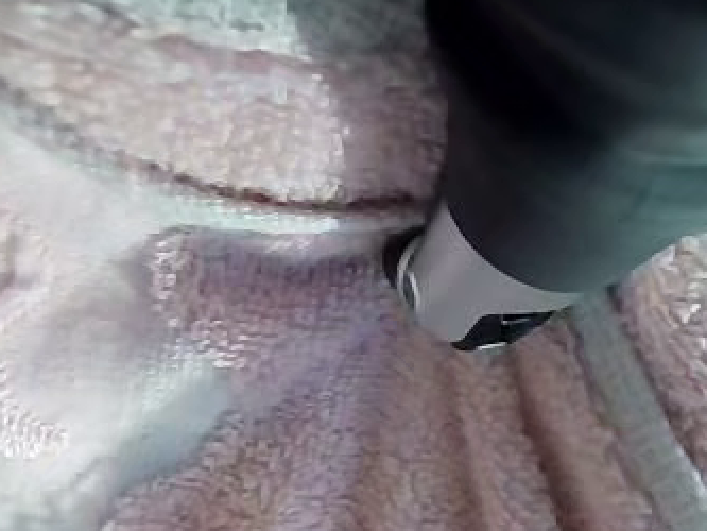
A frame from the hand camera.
<question>I need to know: is the spot at pixel x=308, y=421 over 0.06 m from the camera? Write 1 for yes and 0 for no.</question>
<answer>1</answer>
<question>Verify: the spot at pixel x=383, y=198 has smaller depth from the camera than the spot at pixel x=62, y=489. Write 1 for yes and 0 for no.</question>
<answer>1</answer>
<question>How far is the spot at pixel x=75, y=306 from where the picture was taken, in metres? Leave out the unit.</question>
<answer>0.126</answer>
<question>Please tell me the depth of the spot at pixel x=417, y=372 as seen from the camera. [metres] Leave out the unit.</question>
<answer>0.120</answer>
<question>The spot at pixel x=145, y=226 — depth, in metres? Leave out the unit.</question>
<answer>0.120</answer>
<question>Less than 0.075 m from the camera: is that where the spot at pixel x=175, y=398 is? Write 1 for yes and 0 for no.</question>
<answer>0</answer>
<question>What's the length of the vector from the spot at pixel x=75, y=306 to the spot at pixel x=145, y=226, in metres? Leave out the unit.</question>
<answer>0.020</answer>
